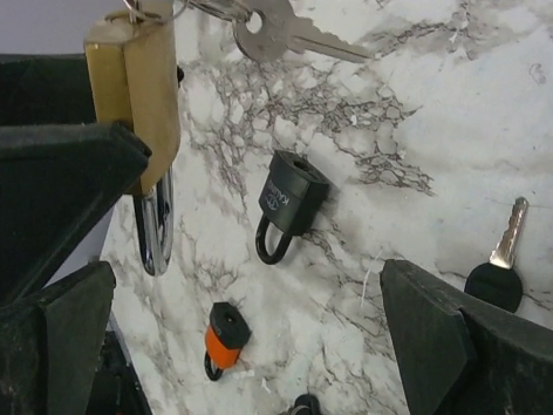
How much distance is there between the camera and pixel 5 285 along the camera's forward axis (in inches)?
4.79

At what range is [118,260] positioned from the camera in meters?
0.70

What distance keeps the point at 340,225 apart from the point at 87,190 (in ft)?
0.80

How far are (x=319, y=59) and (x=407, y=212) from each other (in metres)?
0.16

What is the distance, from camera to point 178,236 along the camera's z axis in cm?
54.4

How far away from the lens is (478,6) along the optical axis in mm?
270

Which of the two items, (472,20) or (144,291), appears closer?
(472,20)

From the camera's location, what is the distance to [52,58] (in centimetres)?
14.9

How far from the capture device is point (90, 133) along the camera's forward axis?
104 mm

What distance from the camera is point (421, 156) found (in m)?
0.29

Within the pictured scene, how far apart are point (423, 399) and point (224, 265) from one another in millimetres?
353

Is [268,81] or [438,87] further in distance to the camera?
[268,81]

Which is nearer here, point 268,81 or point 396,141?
point 396,141

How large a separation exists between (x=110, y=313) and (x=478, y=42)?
0.62 meters

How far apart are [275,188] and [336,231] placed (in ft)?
0.19

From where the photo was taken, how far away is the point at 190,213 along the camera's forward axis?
0.53 meters

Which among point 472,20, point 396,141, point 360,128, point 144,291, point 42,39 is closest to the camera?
point 472,20

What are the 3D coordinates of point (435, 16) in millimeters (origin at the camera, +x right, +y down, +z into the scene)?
(101, -121, 294)

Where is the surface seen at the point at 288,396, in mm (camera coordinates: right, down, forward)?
(9, 144, 350)

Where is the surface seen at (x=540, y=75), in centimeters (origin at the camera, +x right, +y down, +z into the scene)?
(13.4, -6.7, 23.5)

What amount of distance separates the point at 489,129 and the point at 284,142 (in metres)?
0.19

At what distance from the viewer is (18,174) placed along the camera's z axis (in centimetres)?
10.6

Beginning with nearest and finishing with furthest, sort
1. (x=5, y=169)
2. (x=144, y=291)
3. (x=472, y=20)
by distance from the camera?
(x=5, y=169), (x=472, y=20), (x=144, y=291)
